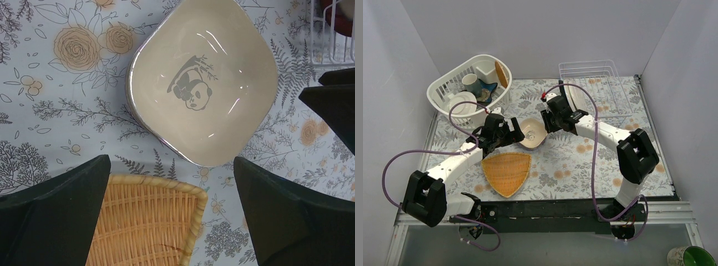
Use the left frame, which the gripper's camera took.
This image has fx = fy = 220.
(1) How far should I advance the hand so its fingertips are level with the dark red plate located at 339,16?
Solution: Still 22.7 cm.
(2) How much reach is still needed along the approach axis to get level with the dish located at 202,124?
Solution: Around 8.4 cm forward.
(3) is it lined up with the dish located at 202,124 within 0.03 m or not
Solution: No.
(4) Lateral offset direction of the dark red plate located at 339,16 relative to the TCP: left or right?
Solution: Right, that's it.
